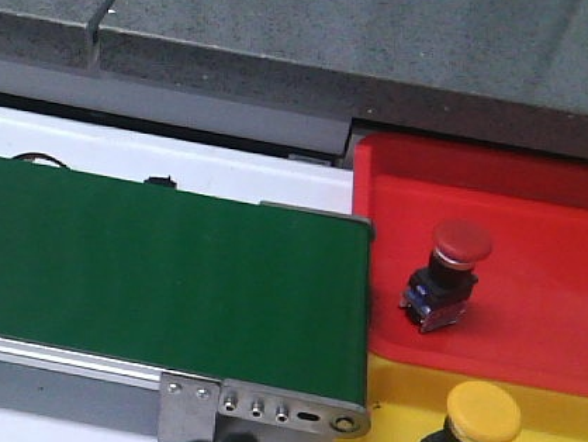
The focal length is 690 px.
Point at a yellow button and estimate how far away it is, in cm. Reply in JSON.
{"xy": [483, 414], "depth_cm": 35.5}
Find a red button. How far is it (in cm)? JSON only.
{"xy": [462, 241], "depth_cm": 44.4}
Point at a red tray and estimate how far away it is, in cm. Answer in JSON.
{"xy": [567, 316], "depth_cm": 51.3}
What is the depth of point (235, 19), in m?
0.588
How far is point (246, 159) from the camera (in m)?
0.616
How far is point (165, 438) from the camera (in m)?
0.414
